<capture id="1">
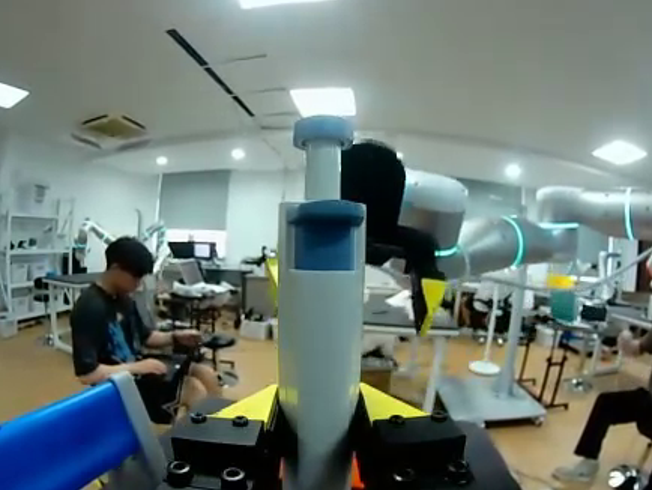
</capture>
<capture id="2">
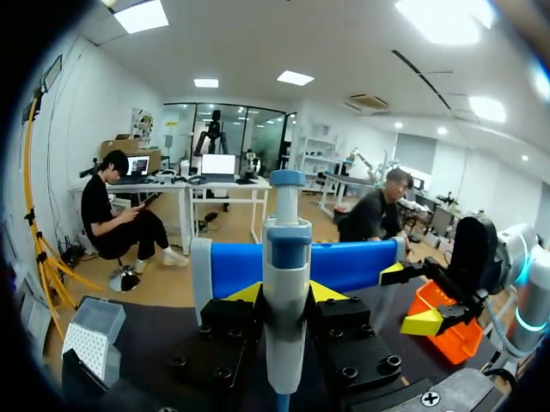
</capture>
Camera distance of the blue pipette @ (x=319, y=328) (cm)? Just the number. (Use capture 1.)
8
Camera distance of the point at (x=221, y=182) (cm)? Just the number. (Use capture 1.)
554
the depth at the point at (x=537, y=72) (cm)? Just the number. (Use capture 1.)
185
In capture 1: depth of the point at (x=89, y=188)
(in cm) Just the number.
410
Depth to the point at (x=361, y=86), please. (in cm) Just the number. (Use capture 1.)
266
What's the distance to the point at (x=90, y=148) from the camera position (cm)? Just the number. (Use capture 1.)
376
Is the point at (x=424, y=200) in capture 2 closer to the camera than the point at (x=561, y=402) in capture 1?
No
